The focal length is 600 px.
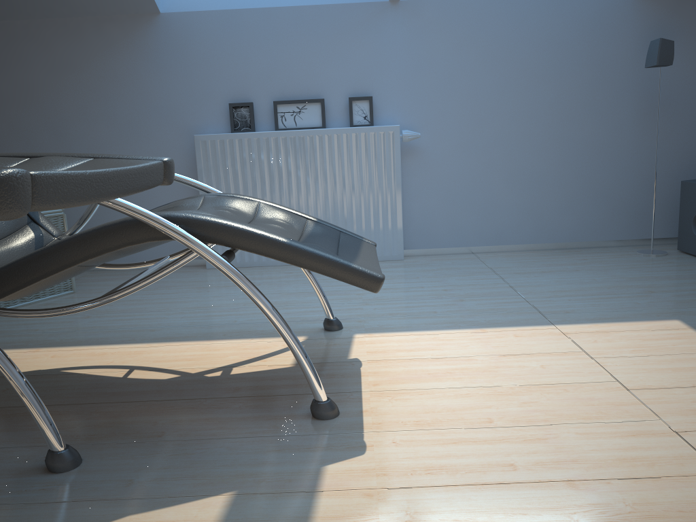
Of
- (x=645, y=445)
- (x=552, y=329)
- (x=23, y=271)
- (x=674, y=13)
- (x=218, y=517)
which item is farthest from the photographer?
(x=674, y=13)

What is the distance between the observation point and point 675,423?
146 cm

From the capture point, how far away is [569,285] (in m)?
2.85

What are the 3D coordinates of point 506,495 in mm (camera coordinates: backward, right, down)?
(-1196, 315, 466)

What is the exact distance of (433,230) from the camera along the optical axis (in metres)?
3.73

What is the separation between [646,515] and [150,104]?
333cm

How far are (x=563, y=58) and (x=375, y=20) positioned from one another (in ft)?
3.70

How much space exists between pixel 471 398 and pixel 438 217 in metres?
2.17

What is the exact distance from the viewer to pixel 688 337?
2.05m

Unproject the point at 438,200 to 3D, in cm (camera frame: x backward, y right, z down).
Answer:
(-370, 56, -37)

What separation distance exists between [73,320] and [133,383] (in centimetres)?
94

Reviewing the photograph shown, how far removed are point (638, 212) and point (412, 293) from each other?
1785 millimetres

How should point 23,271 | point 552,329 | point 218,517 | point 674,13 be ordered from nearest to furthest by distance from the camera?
1. point 218,517
2. point 23,271
3. point 552,329
4. point 674,13

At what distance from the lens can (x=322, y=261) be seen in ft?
5.19

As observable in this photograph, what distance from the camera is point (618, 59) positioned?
139 inches

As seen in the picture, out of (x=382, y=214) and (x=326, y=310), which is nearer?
(x=326, y=310)

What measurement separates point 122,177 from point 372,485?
31.1 inches

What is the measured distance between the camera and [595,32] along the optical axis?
138 inches

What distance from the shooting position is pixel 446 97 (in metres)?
3.58

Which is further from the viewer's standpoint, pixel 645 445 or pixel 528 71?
pixel 528 71

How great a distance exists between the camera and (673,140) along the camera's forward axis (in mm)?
3623

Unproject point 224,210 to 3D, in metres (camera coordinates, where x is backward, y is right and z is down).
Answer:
(-1.91, -0.39, -0.16)

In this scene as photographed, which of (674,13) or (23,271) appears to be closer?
(23,271)
